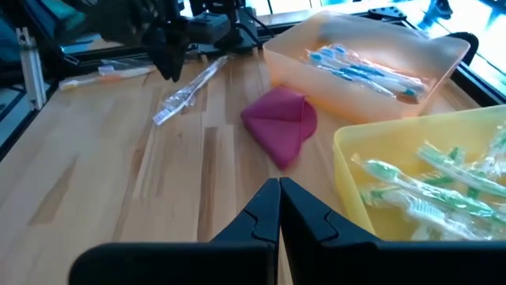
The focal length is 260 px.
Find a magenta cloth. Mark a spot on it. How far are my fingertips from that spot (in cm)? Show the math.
Where the fingertips would meet: pixel (282, 185), depth ≈ 10.9 cm
Magenta cloth: pixel (280, 119), depth ≈ 37.2 cm
Ahead = object depth - fingertip depth = 37.2 - 10.9 = 26.3 cm
Right of the fingertips ≈ 2.2 cm
Down from the fingertips ≈ -5.1 cm
Straight-line distance = sqrt(ahead^2 + right^2 + down^2) = sqrt(26.3^2 + 2.2^2 + (-5.1)^2) = 26.9 cm
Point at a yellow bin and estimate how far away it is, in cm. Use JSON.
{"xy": [387, 142], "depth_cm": 28.1}
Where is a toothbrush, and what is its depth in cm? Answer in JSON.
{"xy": [429, 153], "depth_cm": 27.7}
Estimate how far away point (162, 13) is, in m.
0.30
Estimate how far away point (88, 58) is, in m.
0.56
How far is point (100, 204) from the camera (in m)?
0.31
